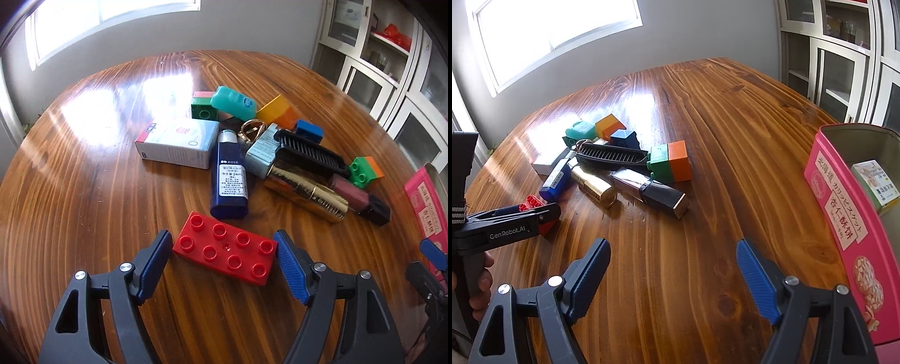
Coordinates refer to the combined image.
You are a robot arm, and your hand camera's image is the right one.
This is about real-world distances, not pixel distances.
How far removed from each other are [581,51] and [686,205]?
137.9 centimetres

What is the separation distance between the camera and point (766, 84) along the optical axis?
1.321ft

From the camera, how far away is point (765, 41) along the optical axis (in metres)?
1.052

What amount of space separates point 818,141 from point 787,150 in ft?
0.243

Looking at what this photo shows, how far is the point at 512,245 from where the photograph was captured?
0.186 m

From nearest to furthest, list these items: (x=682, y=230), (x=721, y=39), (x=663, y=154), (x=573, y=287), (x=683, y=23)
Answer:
(x=573, y=287), (x=682, y=230), (x=663, y=154), (x=683, y=23), (x=721, y=39)

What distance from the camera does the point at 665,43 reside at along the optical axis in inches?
41.67

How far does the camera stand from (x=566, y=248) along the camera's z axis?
174mm

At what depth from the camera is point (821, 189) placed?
0.151 meters

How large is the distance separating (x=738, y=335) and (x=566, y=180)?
0.268 meters

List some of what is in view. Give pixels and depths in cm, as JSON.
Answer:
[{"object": "pink tin", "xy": [837, 200], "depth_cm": 12.5}]

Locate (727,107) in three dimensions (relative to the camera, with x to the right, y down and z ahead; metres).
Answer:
(0.093, -0.135, 0.330)

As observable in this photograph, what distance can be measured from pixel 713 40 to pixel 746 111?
112.6cm

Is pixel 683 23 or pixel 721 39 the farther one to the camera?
pixel 721 39

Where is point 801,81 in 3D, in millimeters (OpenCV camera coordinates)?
(1007, -812, 1197)

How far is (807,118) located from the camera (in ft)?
0.896

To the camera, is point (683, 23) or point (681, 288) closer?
point (681, 288)

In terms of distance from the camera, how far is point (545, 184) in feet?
0.735
